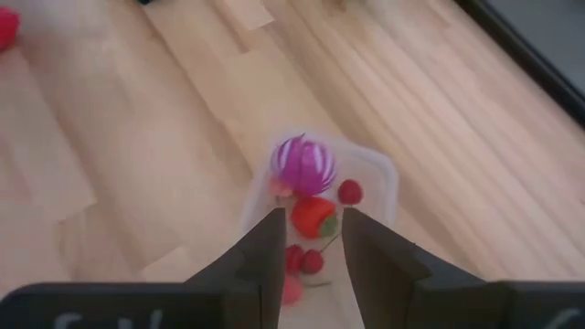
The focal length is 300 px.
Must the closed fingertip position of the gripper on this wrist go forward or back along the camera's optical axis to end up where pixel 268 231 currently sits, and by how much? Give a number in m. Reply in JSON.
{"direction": "back", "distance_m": 0.026}

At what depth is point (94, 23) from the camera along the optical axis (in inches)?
13.75

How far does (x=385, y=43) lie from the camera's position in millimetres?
391

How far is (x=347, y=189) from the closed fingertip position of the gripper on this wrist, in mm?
194

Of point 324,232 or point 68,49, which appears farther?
point 68,49

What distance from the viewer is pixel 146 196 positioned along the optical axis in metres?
0.290

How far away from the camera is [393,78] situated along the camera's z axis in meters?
0.374

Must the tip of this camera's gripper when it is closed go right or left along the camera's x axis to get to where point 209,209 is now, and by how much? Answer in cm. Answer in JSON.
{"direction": "left", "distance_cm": 9.0}

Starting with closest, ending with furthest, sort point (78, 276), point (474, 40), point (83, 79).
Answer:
point (78, 276) → point (83, 79) → point (474, 40)

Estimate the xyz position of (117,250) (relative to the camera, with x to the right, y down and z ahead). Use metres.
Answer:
(-0.159, 0.077, 0.271)

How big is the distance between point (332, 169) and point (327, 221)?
5.2cm

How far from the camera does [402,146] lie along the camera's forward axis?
34.3cm

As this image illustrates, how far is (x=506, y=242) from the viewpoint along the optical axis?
320mm

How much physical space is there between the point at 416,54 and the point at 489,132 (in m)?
0.135

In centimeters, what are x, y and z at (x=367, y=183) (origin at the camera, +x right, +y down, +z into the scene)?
(8.4, 1.8, 32.2)

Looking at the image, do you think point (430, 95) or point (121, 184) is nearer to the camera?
point (121, 184)

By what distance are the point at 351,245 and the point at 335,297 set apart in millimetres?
211

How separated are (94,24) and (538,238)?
56.6cm

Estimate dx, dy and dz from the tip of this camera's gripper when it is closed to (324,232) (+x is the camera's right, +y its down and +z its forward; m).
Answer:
(0.021, 0.041, 0.160)

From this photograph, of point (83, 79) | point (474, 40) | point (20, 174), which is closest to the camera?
point (20, 174)

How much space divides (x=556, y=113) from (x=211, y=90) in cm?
44.2

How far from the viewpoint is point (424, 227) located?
31.4 centimetres

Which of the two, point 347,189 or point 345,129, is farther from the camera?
point 345,129

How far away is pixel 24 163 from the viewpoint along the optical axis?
0.287m

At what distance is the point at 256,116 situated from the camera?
33.3 centimetres

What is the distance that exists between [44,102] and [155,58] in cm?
12.3

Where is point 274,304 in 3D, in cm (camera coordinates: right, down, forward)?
(-0.4, 3.6, 7.7)
